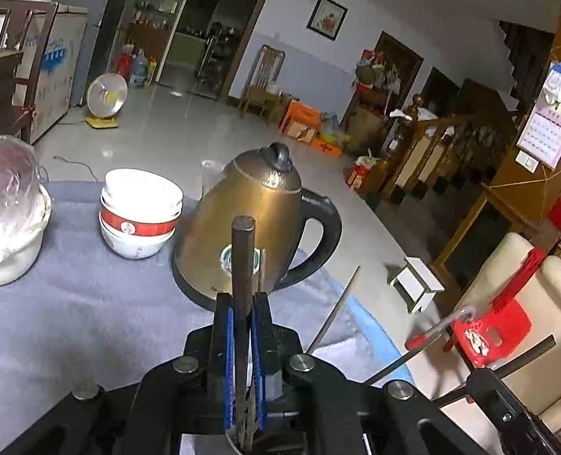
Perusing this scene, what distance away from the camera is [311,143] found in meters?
4.15

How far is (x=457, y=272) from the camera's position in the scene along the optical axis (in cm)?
224.7

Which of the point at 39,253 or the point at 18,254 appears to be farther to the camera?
the point at 39,253

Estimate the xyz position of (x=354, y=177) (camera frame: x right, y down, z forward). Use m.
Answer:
(0.802, -0.527, 3.332)

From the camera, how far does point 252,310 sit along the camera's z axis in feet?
0.36

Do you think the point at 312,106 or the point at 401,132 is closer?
the point at 401,132

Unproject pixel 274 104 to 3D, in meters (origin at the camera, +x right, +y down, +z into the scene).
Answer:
(-0.047, -1.691, 4.174)

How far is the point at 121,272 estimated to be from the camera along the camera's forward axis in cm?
40.6

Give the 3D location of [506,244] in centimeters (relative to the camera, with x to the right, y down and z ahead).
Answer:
(129.8, 10.2, 148.4)

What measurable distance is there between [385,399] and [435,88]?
5.99m

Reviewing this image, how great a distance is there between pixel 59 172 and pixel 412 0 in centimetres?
521.1

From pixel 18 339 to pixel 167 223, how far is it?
0.25 metres

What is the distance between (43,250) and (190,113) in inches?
127.72

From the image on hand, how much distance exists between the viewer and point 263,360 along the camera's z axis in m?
0.08

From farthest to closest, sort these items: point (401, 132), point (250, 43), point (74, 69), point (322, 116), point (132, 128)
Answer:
point (322, 116)
point (250, 43)
point (401, 132)
point (132, 128)
point (74, 69)

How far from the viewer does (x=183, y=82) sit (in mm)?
4173

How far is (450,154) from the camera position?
3.05 metres

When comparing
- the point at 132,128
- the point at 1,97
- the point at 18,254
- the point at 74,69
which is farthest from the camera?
the point at 132,128

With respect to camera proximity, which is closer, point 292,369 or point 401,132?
point 292,369

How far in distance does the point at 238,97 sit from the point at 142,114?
1.89 m

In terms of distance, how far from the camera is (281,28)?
380.8cm

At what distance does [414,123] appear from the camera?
9.090 ft

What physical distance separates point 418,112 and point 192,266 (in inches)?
118.69
